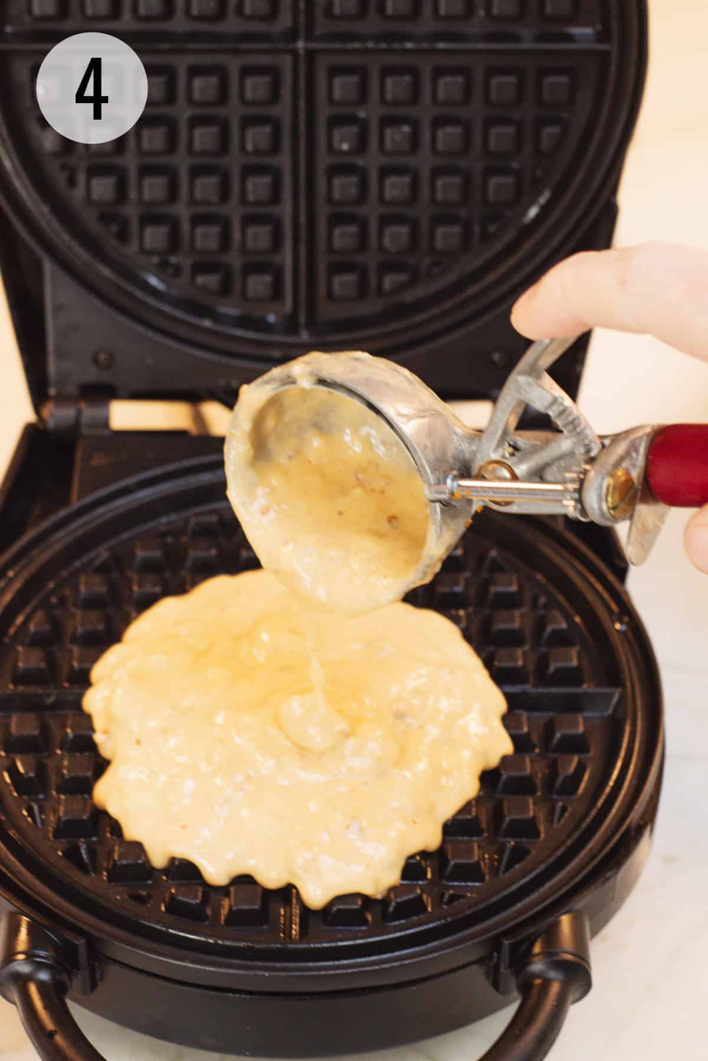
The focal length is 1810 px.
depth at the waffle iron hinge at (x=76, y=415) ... 70.8 cm.
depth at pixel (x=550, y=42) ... 67.3 cm.
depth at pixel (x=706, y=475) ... 49.6 cm.
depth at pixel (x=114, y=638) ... 65.0 cm.
